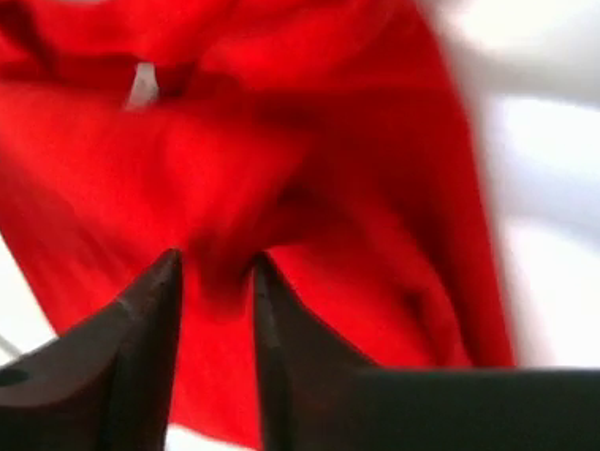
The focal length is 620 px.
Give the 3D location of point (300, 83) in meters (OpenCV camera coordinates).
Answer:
(0.000, -0.036, 0.154)

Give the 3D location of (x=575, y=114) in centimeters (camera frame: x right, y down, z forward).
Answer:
(5.8, -2.3, 13.4)

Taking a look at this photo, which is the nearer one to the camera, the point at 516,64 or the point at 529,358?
the point at 516,64

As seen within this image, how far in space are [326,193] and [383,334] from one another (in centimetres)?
4.1

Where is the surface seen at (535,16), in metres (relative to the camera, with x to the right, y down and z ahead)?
(0.047, -0.042, 0.126)

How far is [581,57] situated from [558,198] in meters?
0.036

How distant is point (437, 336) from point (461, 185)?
1.65 inches

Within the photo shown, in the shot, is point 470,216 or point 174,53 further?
point 174,53

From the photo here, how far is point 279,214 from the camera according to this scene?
0.166m

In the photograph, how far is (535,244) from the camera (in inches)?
6.38

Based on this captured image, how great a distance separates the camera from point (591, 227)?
0.489ft

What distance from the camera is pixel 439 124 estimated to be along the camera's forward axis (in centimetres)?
15.1

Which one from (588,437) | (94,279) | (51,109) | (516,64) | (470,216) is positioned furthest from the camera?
(94,279)

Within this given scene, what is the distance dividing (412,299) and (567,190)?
4.8 cm

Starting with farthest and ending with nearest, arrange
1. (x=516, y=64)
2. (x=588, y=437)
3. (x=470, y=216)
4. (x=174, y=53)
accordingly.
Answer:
(x=174, y=53) → (x=470, y=216) → (x=516, y=64) → (x=588, y=437)

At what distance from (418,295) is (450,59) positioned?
0.062 m

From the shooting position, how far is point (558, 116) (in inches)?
5.38

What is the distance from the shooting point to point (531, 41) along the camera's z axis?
5.13 inches

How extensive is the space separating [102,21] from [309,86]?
0.292 feet

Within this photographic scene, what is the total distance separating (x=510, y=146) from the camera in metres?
0.149

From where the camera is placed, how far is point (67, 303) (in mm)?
303

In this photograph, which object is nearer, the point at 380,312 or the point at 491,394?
the point at 491,394

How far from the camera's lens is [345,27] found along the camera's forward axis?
13.7 centimetres
